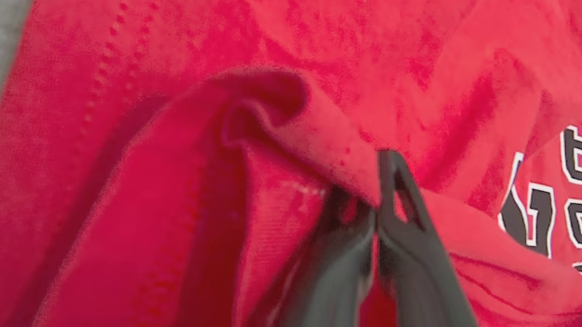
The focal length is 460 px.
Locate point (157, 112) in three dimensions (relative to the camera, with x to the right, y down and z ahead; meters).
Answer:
(-0.022, -0.009, 0.082)

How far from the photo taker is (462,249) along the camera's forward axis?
12.9cm

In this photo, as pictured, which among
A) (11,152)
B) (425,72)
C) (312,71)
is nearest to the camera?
(11,152)

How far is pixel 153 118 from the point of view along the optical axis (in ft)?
0.258

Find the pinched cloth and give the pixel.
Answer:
(322, 125)

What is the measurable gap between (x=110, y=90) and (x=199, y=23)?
0.019 m

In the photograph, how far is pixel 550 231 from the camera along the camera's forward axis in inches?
7.51

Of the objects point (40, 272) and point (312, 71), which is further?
point (312, 71)

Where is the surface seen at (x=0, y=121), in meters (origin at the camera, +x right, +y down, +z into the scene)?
(-0.040, -0.006, 0.068)

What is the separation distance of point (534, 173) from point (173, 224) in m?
0.157

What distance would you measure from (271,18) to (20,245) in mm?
57

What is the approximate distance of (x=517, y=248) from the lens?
14.7 centimetres

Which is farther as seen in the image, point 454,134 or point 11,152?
point 454,134

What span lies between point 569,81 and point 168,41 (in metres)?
0.150

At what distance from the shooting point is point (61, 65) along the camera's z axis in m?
0.072

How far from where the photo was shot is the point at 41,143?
7.1 cm

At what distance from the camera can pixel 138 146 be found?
3.03 inches

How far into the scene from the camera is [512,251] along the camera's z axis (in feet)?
0.473
